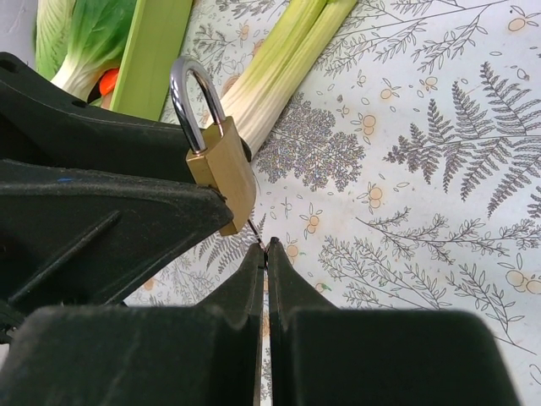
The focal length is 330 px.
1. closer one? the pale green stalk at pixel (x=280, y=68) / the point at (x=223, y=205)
the point at (x=223, y=205)
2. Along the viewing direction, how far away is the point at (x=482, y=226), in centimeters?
21.3 centimeters
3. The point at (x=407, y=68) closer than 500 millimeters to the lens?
yep
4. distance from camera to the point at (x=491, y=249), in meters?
0.209 meters
